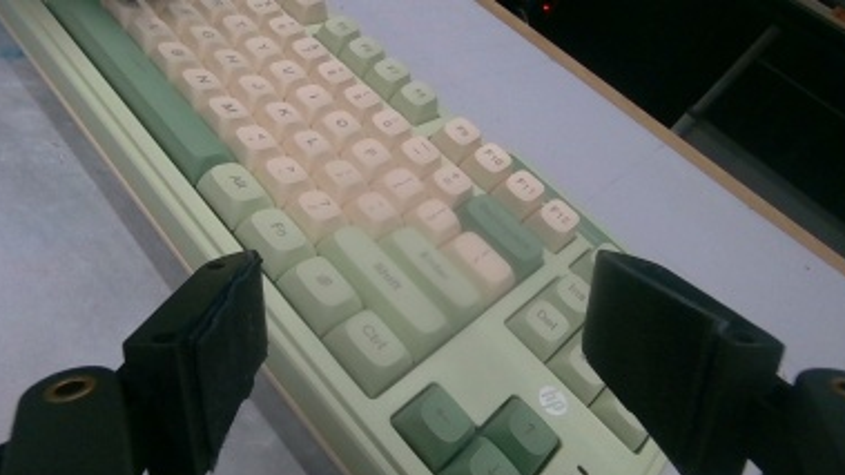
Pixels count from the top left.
the Ctrl key @ x=368, y=351_width: 2.2 centimeters
the green space bar depth: 16.6 centimeters
